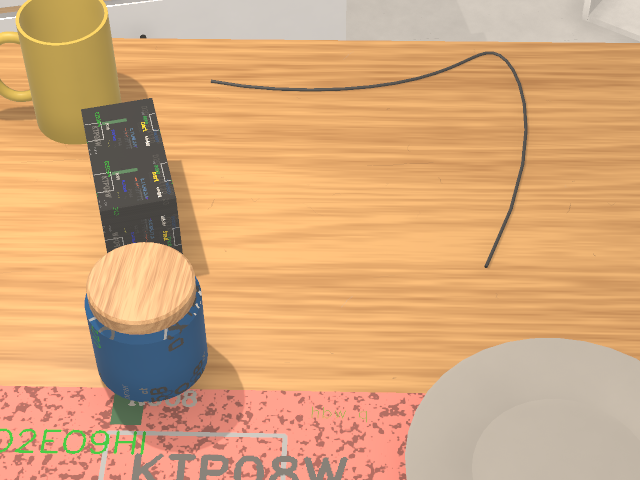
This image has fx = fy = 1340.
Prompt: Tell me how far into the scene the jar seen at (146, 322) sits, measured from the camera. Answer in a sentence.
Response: The depth is 943 millimetres.

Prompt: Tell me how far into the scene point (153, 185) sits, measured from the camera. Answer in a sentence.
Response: The depth is 1064 millimetres.

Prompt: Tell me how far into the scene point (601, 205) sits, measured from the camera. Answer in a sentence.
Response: The depth is 1152 millimetres.

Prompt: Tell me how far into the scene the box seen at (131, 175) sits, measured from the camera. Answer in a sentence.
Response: The depth is 1072 millimetres.

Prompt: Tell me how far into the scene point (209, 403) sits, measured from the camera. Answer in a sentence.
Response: The depth is 1012 millimetres.

